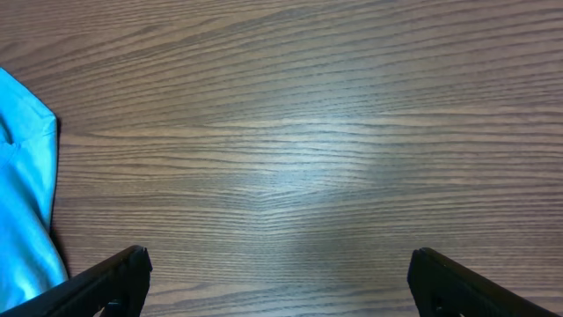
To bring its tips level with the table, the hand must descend 7.4 in.
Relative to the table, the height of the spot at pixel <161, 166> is 0.0 in.
